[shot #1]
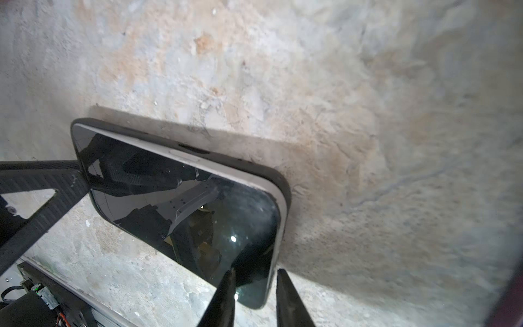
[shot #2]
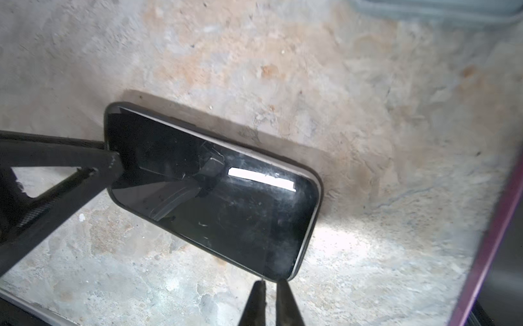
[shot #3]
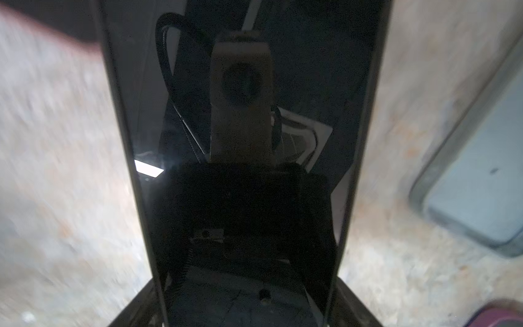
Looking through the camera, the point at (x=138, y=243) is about 11 cm away.
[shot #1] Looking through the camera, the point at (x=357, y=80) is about 6 cm away.
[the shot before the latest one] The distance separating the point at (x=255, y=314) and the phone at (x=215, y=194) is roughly 8 cm.
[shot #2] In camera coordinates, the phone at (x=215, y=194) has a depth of 14 cm.
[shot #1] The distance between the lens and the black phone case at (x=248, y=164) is 9 cm.
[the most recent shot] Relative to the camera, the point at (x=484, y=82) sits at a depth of 11 cm.
